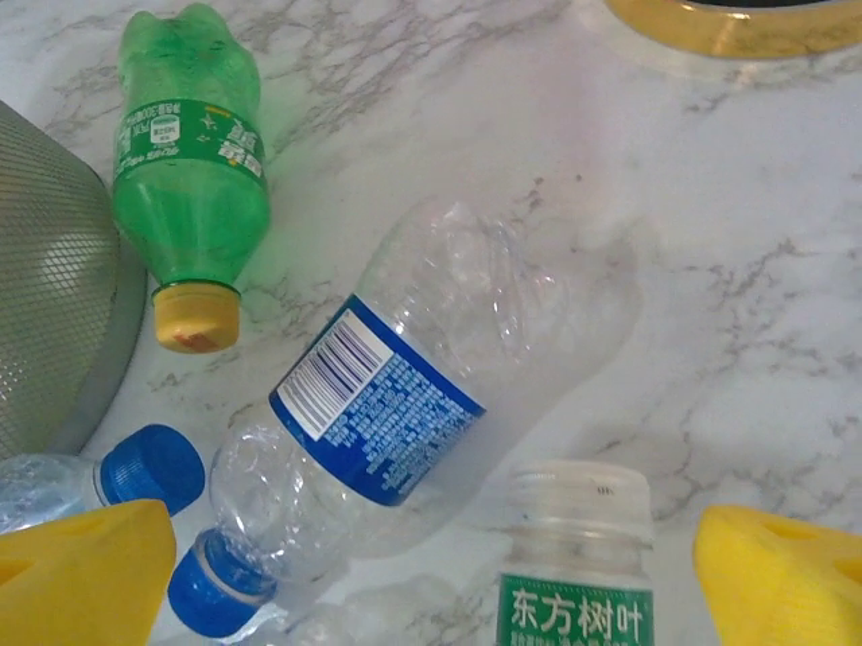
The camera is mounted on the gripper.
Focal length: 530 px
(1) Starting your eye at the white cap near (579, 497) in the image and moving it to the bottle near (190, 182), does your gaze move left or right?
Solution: left
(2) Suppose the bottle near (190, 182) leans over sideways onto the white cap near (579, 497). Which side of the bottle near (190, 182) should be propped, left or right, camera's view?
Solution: right
